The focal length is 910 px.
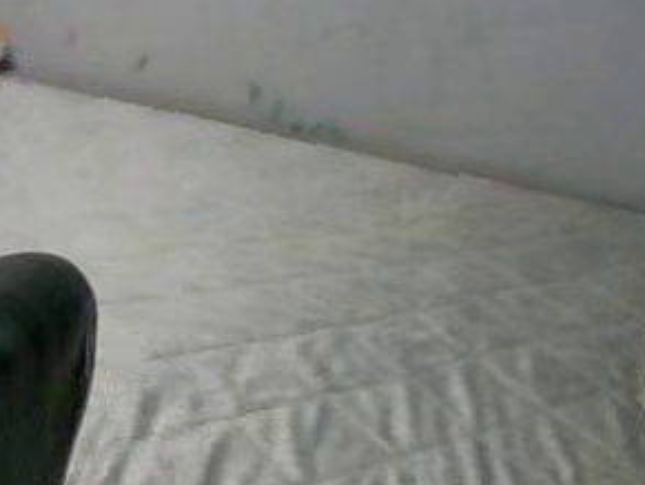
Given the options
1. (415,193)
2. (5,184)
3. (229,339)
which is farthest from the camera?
(415,193)

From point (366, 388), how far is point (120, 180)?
486 mm

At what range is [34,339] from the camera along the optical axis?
83mm

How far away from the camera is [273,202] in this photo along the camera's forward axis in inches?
45.50

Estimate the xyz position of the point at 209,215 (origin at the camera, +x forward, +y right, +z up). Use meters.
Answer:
(1.086, -0.136, 0.032)

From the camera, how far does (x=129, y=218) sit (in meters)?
1.043

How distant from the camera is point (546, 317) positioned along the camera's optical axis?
998 mm

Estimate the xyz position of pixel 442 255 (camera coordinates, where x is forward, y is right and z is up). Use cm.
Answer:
(110.3, 14.6, -1.7)

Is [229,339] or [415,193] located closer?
[229,339]

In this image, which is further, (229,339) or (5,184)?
(5,184)

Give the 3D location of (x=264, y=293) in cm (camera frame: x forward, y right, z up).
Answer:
(94.0, -6.0, -5.3)

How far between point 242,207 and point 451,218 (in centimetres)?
28.5

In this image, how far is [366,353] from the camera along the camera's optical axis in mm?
871

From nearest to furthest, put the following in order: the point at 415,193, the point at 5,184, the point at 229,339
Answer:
the point at 229,339 < the point at 5,184 < the point at 415,193

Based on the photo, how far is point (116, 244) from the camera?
3.217 feet

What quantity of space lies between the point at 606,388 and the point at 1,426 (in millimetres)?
882

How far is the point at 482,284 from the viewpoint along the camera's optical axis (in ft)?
3.429

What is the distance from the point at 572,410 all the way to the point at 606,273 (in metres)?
0.342

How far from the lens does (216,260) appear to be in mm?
988

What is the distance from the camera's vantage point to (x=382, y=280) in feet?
3.324

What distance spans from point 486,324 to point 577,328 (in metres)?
0.108
